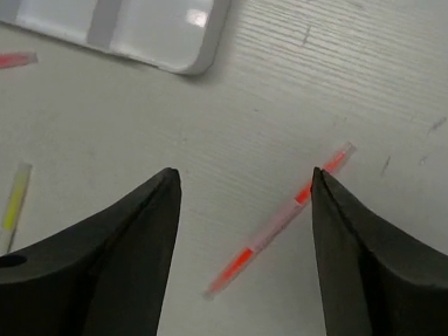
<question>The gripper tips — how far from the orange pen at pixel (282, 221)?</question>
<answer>7.2 in.</answer>
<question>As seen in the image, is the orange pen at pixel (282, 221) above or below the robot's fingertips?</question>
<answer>Below.</answer>
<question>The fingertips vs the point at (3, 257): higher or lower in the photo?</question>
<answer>Higher.</answer>
